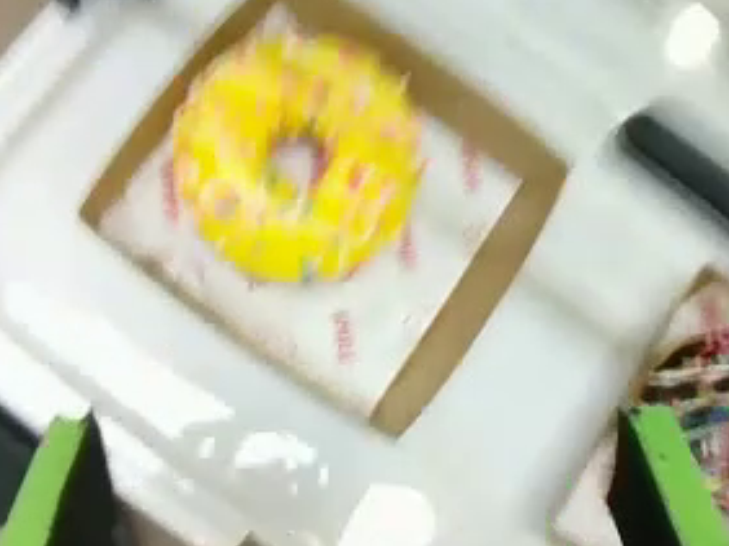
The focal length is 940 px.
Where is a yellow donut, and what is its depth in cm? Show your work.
Position in the image: (298, 135)
Opposite edges: (174, 157), (420, 157)
Size in pixels = 420 - 174 = 246 px
Real size ~ 9.1 cm
Distance from the camera = focal length * real size / size in pixels = 940 * 9.1 / 246 = 34.8 cm
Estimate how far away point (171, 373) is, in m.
0.339
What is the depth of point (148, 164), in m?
0.349
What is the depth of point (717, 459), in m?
0.341
